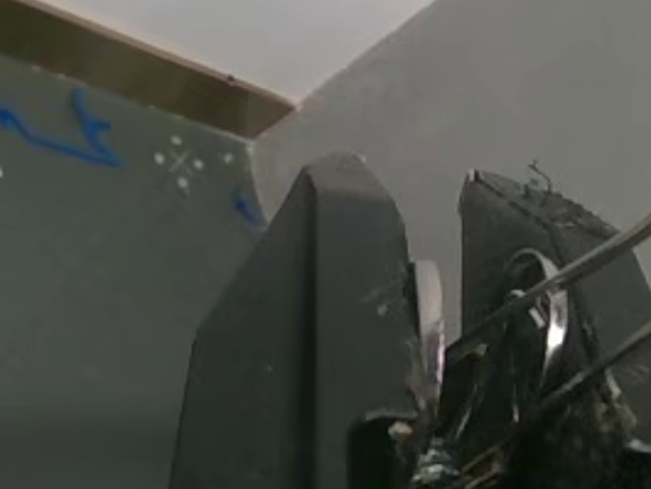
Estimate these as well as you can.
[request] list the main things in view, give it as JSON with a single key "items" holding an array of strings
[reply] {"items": ["dark gripper jaws", "curved shiny metal pieces", "thin bars or cables", "grey-green panel", "blue marks", "white dots", "brown strip", "grey wall"]}
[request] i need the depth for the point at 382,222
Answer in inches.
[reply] 3.1 inches
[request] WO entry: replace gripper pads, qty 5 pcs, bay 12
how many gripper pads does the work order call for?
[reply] The work order calls for 5 pcs.
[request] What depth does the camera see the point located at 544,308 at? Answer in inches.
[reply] 3.1 inches
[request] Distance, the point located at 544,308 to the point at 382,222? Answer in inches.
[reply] 0.6 inches
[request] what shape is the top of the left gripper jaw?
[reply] It tapers upward with sloping sides to a narrow, blunt top.
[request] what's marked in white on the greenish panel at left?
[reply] There's a small cluster of white dots around a faint X.
